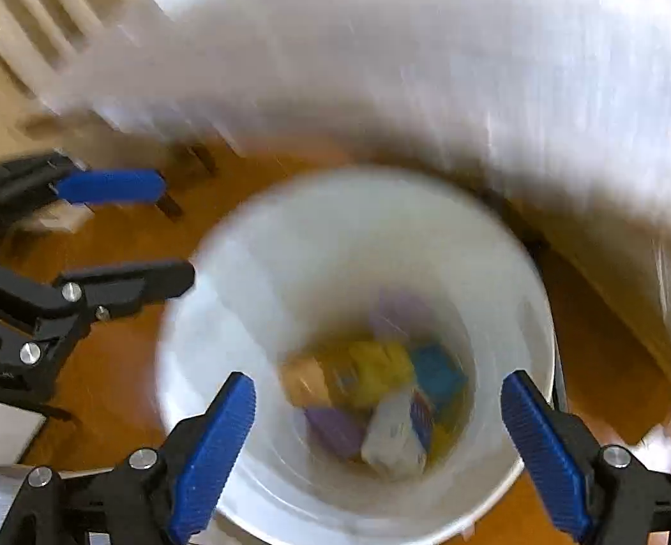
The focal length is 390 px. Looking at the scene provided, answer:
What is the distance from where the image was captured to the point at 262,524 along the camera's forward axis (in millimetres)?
221

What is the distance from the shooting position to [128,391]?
1.196 metres

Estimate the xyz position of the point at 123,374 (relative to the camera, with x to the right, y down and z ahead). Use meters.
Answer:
(-0.767, 0.355, 1.231)

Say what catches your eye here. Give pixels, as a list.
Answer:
- purple curler (336,428)
- white box (394,434)

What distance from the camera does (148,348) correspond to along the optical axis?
1.256 m

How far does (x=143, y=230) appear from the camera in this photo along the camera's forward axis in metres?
1.632

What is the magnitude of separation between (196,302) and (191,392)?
7.1cm

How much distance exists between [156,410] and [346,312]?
104.1 cm

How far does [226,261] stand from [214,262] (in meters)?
0.011

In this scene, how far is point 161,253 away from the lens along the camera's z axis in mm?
1546

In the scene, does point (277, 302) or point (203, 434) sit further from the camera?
point (277, 302)

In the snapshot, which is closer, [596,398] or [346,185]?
[346,185]

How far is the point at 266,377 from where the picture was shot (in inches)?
14.42

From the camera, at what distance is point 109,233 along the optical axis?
1691 mm

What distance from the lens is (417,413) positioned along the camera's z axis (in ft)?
1.053

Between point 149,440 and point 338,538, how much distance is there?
1.133m

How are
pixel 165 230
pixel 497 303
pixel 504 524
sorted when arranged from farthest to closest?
pixel 165 230, pixel 504 524, pixel 497 303

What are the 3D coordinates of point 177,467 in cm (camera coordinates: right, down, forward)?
(-3.6, 4.2, 7.4)
